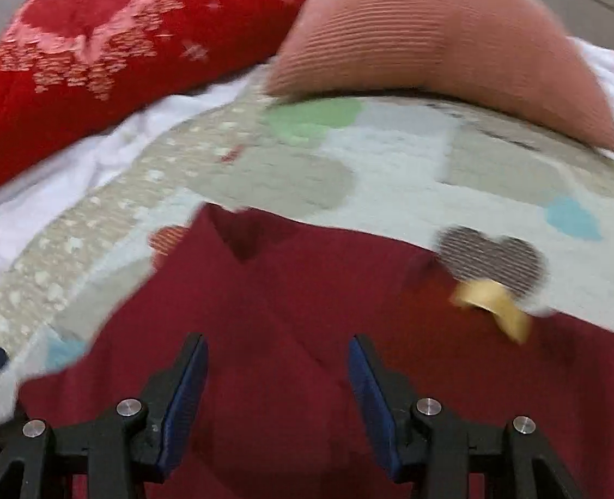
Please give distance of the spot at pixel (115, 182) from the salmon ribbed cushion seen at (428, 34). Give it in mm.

328 millimetres

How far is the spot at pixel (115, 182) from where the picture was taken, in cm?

28 centimetres

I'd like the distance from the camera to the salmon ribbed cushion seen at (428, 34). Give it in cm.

25 centimetres

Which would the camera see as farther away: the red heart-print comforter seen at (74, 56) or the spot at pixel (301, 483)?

the red heart-print comforter seen at (74, 56)

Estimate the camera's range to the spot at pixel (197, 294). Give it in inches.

7 inches

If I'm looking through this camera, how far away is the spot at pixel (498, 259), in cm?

19 centimetres

